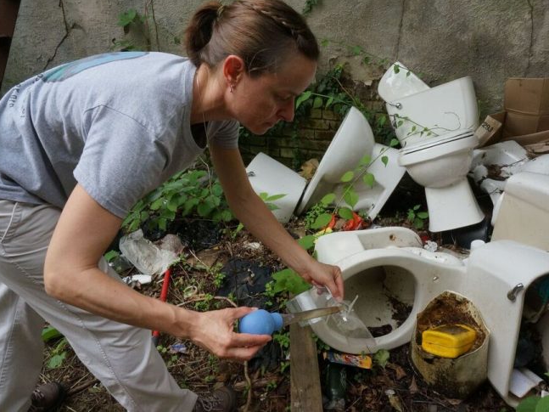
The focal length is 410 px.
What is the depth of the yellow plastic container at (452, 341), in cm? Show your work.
Endpoints: (420, 340), (476, 340)
True size ≈ 18.6 cm
Size in the image = 476 − 420 = 56 px
Depth = focal length × true size ÷ size in the image = 410 × 18.6 ÷ 56 = 136.2 cm
